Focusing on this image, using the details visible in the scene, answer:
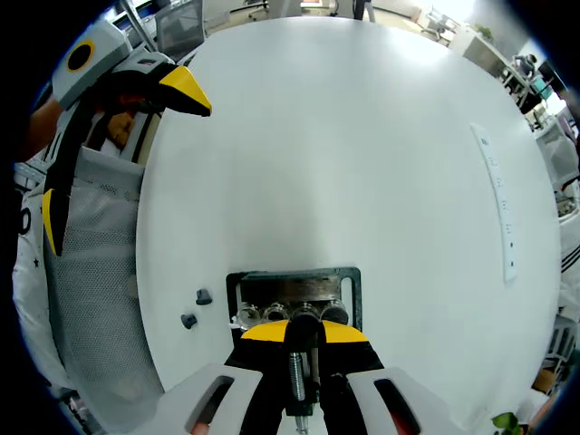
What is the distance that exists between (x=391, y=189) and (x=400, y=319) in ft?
0.483

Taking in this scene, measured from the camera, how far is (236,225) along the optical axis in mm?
198

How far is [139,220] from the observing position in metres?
0.205

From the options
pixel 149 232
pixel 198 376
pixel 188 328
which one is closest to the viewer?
pixel 198 376

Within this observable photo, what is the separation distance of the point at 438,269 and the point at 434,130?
0.672 feet

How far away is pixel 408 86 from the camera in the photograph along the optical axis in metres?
0.225

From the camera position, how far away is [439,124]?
0.697 feet

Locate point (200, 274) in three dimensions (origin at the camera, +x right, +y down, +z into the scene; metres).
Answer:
(-0.111, 0.048, 0.191)

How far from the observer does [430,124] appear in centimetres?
21.2

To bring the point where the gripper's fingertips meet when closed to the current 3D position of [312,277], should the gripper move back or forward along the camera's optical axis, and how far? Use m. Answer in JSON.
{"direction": "forward", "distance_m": 0.021}

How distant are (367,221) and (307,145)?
0.110m

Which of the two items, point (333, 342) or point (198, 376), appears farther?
point (333, 342)

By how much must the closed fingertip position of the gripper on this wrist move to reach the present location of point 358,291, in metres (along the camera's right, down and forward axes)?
(0.055, -0.001, 0.054)

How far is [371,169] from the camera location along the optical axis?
0.202 meters

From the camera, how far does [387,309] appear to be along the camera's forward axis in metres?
0.180

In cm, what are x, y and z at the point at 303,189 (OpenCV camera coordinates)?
(0.4, -4.4, 20.1)

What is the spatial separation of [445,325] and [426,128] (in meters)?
0.278

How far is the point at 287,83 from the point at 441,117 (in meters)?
0.260

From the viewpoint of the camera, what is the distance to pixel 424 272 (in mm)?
184

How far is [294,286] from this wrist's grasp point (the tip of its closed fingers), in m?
0.028

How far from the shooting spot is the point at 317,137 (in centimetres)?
21.0

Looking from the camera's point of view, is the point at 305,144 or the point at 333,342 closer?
the point at 333,342

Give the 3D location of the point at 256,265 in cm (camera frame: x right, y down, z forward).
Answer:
(-4.4, 3.6, 19.1)

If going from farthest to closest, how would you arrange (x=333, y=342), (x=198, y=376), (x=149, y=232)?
(x=149, y=232) → (x=333, y=342) → (x=198, y=376)

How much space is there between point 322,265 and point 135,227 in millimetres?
273

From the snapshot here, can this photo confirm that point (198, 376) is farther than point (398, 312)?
No

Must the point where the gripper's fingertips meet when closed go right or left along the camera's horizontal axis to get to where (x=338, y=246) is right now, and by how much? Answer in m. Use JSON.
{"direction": "right", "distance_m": 0.035}
